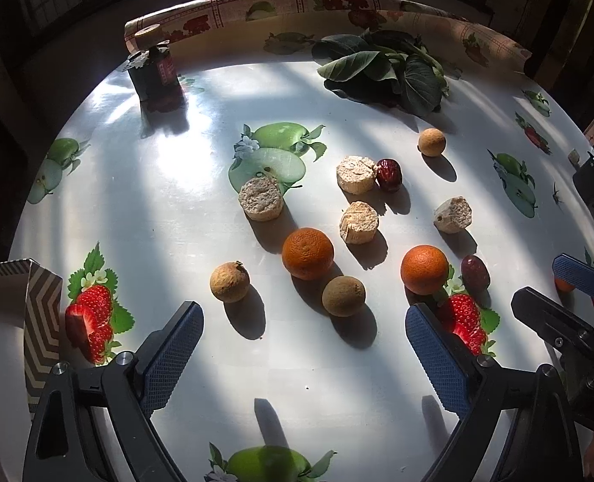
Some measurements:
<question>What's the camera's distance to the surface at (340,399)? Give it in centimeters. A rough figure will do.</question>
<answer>13</answer>
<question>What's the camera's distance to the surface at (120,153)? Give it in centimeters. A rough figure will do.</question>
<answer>21</answer>
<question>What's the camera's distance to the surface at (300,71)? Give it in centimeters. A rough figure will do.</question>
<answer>27</answer>
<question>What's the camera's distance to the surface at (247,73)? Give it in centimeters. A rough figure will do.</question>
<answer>27</answer>
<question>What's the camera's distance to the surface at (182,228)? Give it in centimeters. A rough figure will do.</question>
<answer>18</answer>
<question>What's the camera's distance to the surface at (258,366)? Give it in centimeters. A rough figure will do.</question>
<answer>14</answer>
